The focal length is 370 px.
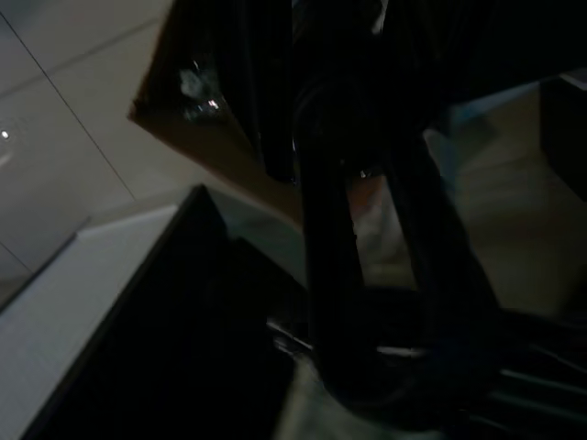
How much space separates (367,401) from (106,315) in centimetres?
62.0

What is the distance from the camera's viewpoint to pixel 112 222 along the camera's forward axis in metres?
0.907

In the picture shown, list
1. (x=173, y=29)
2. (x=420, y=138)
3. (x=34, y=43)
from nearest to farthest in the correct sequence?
(x=420, y=138) → (x=173, y=29) → (x=34, y=43)

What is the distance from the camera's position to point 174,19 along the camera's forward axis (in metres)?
0.543

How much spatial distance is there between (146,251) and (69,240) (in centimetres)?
33.4

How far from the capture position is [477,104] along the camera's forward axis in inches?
29.97

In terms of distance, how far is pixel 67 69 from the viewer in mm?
785

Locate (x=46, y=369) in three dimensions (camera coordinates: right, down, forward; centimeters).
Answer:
(-36.8, 21.9, 53.9)

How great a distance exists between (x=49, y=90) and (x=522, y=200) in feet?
3.653

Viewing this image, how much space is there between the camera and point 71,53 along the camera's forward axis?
76.5 cm

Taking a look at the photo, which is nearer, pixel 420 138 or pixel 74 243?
pixel 420 138

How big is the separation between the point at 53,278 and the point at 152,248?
0.260 metres

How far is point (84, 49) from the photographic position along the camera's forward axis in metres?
0.756

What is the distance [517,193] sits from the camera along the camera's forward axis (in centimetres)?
84.8

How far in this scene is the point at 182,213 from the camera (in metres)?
0.805

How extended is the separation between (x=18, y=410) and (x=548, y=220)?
108.5 cm

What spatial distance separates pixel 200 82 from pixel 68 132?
42.2 centimetres

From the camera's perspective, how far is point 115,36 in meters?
0.733

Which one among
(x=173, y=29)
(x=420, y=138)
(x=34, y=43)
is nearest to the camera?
(x=420, y=138)

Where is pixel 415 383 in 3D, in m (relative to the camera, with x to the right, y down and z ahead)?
(0.027, 0.036, 0.082)

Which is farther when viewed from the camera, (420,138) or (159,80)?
(159,80)

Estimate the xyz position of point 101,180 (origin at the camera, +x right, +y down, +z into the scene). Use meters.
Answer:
(-0.491, -0.111, 0.929)
